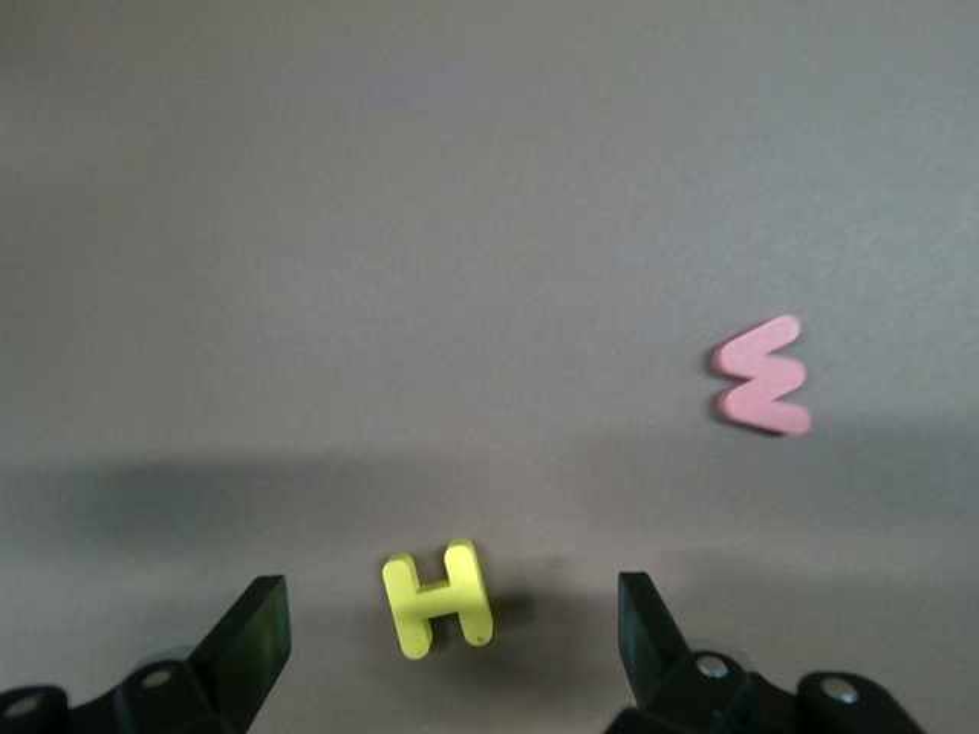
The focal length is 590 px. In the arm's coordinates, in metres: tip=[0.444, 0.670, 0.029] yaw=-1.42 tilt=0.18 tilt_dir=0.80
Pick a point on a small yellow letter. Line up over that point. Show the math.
Small yellow letter: at (416, 603)
Going straight down, the gripper lands at: (465, 562)
Offset right in the image ~ -0.015 m
Offset up in the image ~ -0.013 m
Image right, in the arm's axes = (cos(yaw), sin(yaw)) = (cos(-1.42), sin(-1.42)) = (0.150, -0.989)
Image up, in the arm's axes = (-sin(yaw), cos(yaw)) = (0.989, 0.150)
Move = offset right * image right + offset up * image up = -0.015 * (0.150, -0.989) + (-0.013) * (0.989, 0.150) = (-0.015, 0.013) m
Goal = tip + move = (0.444, 0.670) + (-0.015, 0.013) = (0.429, 0.683) m
Length of the move = sqrt((-0.015)**2 + 0.013**2) = 0.01985 m
Lined up before moving (within 0.02 m)? 0.01985 < 0.02, so yes
